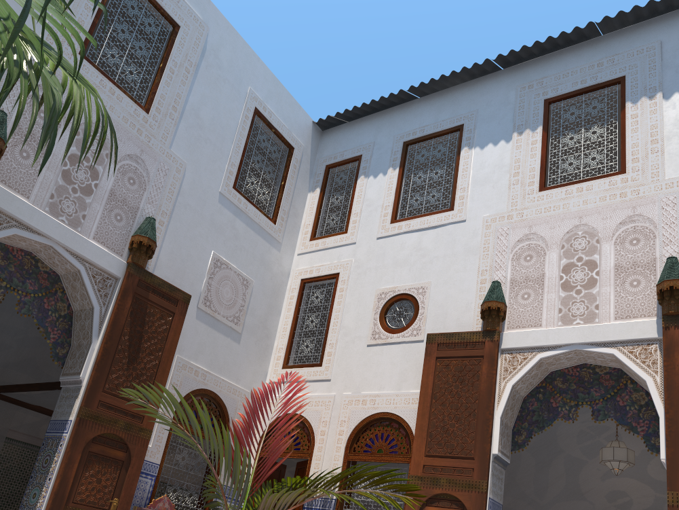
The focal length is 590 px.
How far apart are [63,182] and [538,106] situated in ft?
12.8

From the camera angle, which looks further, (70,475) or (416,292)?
(416,292)

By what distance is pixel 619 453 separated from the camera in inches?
187

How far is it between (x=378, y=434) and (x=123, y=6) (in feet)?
15.4

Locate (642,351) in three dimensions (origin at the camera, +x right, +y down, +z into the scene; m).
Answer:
(1.98, 0.62, 3.83)

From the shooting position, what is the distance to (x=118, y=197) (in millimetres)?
4585

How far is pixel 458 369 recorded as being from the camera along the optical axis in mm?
4406

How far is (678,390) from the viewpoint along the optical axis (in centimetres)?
353

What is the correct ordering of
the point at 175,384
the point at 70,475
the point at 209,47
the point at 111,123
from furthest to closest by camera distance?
the point at 209,47 > the point at 175,384 > the point at 70,475 > the point at 111,123

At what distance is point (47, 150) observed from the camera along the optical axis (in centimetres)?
275

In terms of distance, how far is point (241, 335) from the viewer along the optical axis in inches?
213

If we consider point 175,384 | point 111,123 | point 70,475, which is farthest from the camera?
point 175,384

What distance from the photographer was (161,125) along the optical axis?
5069 millimetres

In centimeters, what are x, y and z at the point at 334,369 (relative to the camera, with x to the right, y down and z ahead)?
(-5, 101, 519)

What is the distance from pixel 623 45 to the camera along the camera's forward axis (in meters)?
5.27

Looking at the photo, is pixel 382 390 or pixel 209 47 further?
pixel 209 47

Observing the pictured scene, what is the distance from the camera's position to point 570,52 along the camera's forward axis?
5565 millimetres

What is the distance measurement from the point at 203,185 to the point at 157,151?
508 mm

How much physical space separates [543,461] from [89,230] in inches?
191

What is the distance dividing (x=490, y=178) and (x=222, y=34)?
2.82 meters

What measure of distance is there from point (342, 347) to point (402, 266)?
35.4 inches

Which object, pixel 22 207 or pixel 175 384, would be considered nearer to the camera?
pixel 22 207

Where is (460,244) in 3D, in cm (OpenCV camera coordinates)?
(103, -8, 513)
